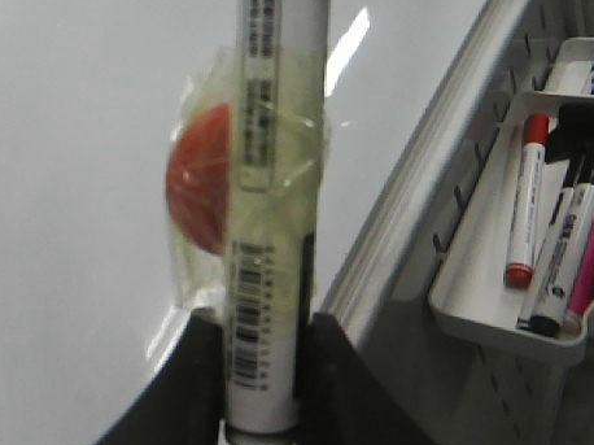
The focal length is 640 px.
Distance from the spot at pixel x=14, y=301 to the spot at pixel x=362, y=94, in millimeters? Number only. 145
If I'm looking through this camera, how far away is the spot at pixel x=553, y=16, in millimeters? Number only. 545
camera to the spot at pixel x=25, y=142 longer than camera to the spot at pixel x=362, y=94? no
